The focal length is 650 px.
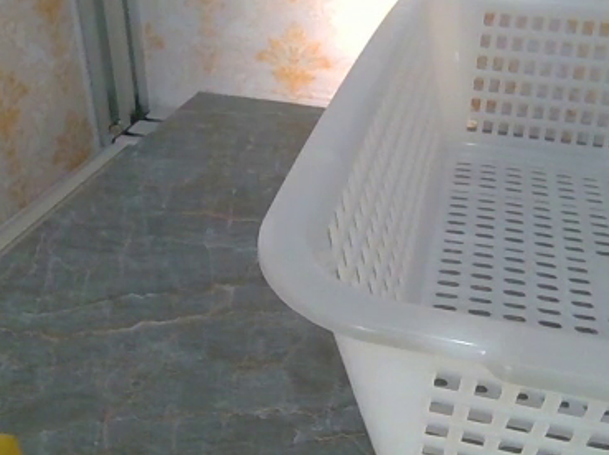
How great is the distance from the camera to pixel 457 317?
14.0 centimetres

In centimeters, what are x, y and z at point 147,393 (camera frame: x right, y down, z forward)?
(-6.3, 6.6, 26.2)

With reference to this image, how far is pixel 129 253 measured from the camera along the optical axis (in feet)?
1.12

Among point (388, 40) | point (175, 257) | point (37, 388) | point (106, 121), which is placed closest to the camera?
point (37, 388)

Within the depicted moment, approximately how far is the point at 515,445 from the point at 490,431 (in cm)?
1.1

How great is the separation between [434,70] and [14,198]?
30.1 centimetres

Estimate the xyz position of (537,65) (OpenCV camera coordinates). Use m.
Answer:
(0.152, -0.106, 0.417)

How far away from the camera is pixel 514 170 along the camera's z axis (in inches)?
16.30

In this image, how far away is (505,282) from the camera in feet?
1.03

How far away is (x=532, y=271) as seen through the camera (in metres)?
0.32

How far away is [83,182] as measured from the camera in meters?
0.44

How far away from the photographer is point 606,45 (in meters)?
0.40

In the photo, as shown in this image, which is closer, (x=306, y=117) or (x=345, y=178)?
(x=345, y=178)

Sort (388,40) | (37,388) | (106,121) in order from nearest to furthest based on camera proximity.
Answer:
(37,388), (388,40), (106,121)

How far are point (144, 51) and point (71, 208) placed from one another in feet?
0.68

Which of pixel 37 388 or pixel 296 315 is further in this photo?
pixel 296 315

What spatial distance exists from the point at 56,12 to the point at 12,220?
153 mm

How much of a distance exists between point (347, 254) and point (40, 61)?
1.145 ft

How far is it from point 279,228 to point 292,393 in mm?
114

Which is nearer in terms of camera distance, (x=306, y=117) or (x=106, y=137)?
(x=306, y=117)

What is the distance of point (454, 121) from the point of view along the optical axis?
43.6 centimetres

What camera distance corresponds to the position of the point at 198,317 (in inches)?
11.83

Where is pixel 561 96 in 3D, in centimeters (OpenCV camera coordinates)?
(17.0, -8.6, 42.0)
